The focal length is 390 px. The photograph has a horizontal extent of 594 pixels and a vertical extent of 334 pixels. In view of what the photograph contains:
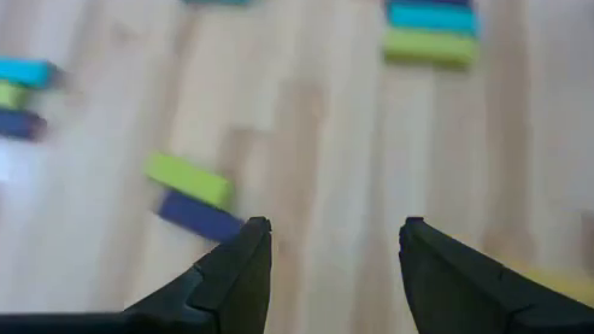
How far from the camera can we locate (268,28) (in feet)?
1.223

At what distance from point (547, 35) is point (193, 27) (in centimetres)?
32.7

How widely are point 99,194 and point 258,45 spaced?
0.199 m

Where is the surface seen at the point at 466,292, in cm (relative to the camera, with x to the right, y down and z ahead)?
(3.0, 2.2, 6.9)

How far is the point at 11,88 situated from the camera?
373 millimetres

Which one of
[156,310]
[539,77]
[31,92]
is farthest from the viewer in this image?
[31,92]

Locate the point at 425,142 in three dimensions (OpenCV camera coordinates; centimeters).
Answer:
(10.8, -2.0, 32.6)

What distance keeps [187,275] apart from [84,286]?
1.028ft

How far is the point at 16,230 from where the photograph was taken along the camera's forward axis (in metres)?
0.349

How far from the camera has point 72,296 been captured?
328 millimetres

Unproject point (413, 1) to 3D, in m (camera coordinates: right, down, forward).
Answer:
(0.105, -0.148, 0.346)

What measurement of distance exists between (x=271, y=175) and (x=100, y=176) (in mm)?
157

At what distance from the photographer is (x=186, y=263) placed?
0.324 meters

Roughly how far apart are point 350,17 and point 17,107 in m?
0.327

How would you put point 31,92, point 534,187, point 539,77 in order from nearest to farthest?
point 534,187 < point 539,77 < point 31,92

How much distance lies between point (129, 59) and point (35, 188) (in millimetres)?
148

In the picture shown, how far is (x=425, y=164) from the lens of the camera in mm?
321

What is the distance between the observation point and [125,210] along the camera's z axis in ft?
1.122

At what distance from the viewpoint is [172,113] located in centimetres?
36.1

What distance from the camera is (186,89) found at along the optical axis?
36.6 cm

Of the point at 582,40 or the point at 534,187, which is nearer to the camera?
the point at 534,187

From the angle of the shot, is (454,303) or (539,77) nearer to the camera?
(454,303)

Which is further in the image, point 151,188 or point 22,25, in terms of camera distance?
point 22,25
